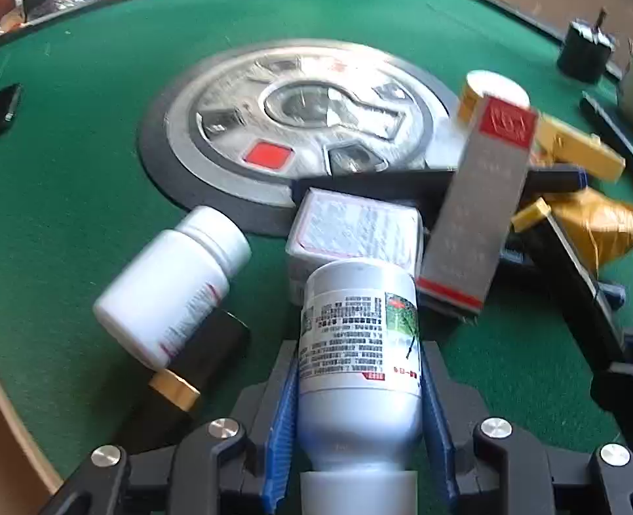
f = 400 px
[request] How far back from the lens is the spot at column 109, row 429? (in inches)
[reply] 5.0 inches.
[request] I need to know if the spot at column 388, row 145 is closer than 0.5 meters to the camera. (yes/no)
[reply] Yes.
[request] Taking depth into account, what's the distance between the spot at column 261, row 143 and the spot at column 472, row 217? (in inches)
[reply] 5.3 inches.
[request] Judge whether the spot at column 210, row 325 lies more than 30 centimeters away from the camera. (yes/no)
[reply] No.
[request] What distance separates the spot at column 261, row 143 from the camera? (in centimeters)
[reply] 22.7 centimeters.
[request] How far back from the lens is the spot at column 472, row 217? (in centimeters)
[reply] 14.3 centimeters.
